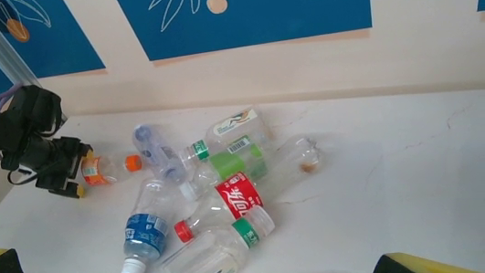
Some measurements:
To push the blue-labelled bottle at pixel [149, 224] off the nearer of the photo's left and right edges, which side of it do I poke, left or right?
right

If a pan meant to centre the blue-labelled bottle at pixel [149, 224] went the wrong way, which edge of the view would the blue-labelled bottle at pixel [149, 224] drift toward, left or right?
left

